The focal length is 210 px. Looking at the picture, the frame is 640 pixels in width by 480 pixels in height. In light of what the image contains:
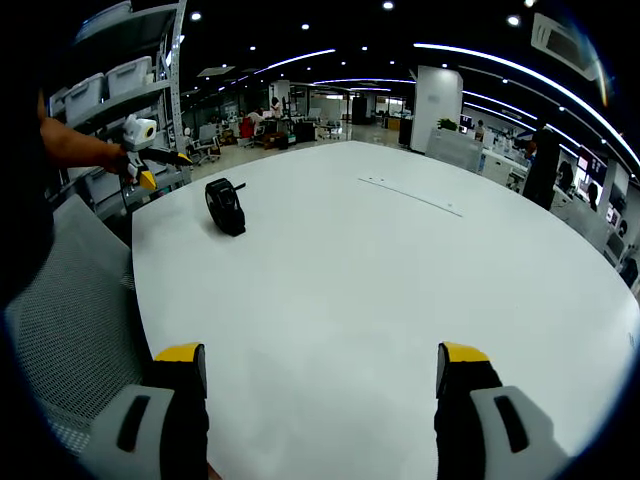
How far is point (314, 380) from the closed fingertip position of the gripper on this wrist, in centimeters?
6.9

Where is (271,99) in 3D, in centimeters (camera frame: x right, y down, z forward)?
(-150.8, -432.0, 493.8)

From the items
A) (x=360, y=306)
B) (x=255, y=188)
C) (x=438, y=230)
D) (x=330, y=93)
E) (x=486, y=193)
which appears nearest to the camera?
(x=360, y=306)

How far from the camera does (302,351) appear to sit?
0.610 ft

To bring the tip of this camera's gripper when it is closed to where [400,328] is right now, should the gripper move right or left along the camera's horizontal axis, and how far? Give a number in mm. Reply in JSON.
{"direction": "right", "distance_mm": 79}

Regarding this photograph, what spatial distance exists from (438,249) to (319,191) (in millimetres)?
299

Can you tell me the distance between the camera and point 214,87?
14.393 ft

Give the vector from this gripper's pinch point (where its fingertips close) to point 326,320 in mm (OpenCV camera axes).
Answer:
(0, 16, 91)

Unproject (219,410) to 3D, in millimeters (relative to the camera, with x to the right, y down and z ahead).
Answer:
(-92, 145, 128)

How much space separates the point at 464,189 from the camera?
0.568 metres

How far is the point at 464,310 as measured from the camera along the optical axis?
0.702ft

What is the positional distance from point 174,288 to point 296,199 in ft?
1.009

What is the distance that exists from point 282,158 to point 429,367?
2.654ft

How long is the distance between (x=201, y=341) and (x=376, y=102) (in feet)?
22.610

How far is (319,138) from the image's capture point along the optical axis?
15.854 feet

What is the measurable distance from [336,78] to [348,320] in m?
7.035

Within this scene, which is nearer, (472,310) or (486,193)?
(472,310)

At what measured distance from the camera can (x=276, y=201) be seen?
446 mm

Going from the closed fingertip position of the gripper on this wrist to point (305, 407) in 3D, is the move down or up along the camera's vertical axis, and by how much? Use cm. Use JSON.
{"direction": "down", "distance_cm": 7.4}

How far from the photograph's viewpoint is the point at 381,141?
4935mm

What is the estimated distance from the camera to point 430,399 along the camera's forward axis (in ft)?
0.449

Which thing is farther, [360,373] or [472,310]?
[472,310]

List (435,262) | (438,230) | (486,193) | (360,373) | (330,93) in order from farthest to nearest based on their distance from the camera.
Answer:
1. (330,93)
2. (486,193)
3. (438,230)
4. (435,262)
5. (360,373)

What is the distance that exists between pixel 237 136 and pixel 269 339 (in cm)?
564.4

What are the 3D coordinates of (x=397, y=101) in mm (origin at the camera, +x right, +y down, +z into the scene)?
(2156, -4232, 4782)

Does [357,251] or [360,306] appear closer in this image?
[360,306]

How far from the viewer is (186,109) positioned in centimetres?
424.1
